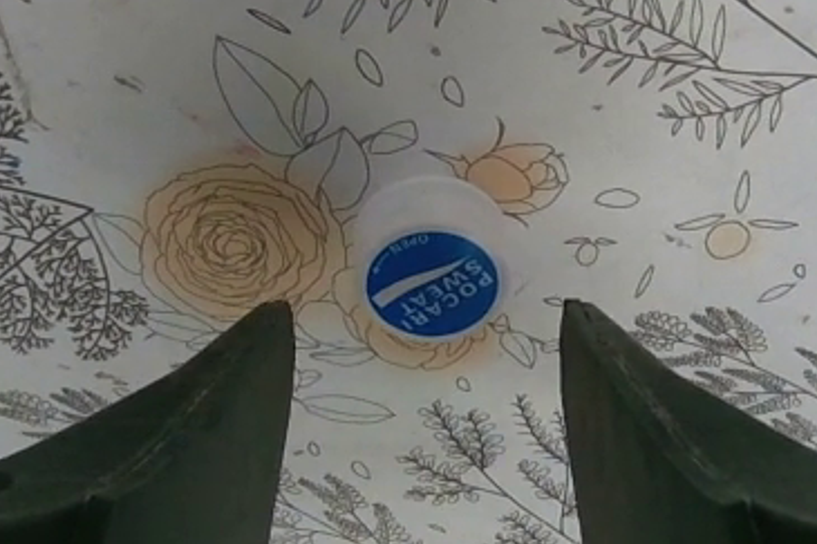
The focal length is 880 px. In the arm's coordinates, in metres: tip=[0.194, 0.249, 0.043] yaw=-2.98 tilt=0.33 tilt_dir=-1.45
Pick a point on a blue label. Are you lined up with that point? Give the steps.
Blue label: at (430, 283)
Spot straight below the gripper: (426, 287)
Offset right in the picture ≈ 0.000 m
Offset up in the picture ≈ 0.001 m
Picture right, in the arm's axes = (cos(yaw), sin(yaw)) = (cos(-2.98), sin(-2.98)) = (-0.987, -0.161)
Picture up, in the arm's axes = (-sin(yaw), cos(yaw)) = (0.161, -0.987)
Move = offset right × picture right + offset up × picture up = 0.000 × (-0.987, -0.161) + 0.001 × (0.161, -0.987) = (0.000, -0.001) m
New position = tip + move = (0.194, 0.249) + (0.000, -0.001) = (0.194, 0.248) m
Distance to move = √(0.000² + (-0.001)²) = 0.001 m
Lined up (within 0.02 m)? 0.001 < 0.02, so yes
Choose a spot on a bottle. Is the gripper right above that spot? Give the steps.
Bottle: at (430, 238)
Spot straight below the gripper: (426, 287)
Offset right in the picture ≈ 0.001 m
Offset up in the picture ≈ 0.010 m
Picture right, in the arm's axes = (cos(yaw), sin(yaw)) = (cos(-2.98), sin(-2.98)) = (-0.987, -0.161)
Picture up, in the arm's axes = (-sin(yaw), cos(yaw)) = (0.161, -0.987)
Move = offset right × picture right + offset up × picture up = 0.001 × (-0.987, -0.161) + 0.010 × (0.161, -0.987) = (0.001, -0.010) m
New position = tip + move = (0.194, 0.249) + (0.001, -0.010) = (0.195, 0.239) m
Distance to move = √(0.001² + (-0.010)²) = 0.010 m
Lined up (within 0.02 m)? 0.010 < 0.02, so yes
